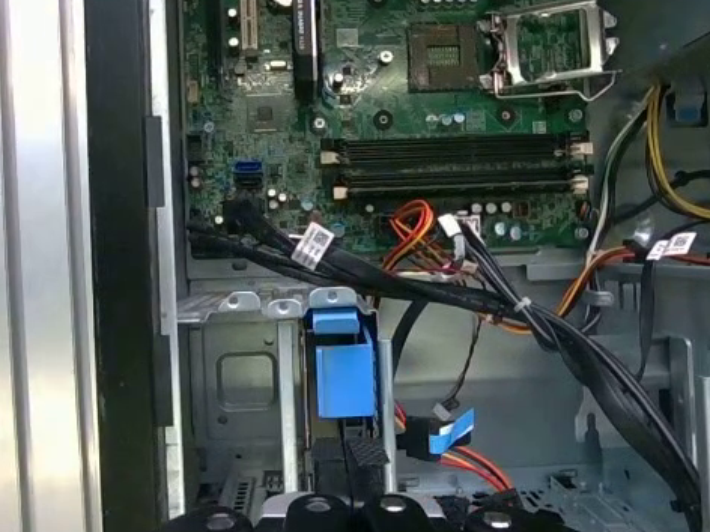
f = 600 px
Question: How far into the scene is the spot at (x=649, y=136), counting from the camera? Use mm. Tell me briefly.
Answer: 358mm, roughly.

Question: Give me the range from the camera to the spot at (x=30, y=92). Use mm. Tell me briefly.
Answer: 357mm.

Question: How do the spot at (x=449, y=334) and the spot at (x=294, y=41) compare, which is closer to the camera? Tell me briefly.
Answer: The spot at (x=294, y=41) is in front.

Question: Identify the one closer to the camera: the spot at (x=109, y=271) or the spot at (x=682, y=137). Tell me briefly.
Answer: That would be the spot at (x=109, y=271).

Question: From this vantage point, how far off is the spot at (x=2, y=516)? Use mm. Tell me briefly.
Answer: The camera is 364mm from the spot at (x=2, y=516).

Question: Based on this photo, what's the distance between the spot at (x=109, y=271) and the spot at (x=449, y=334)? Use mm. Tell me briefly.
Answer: About 242mm, straight-line.

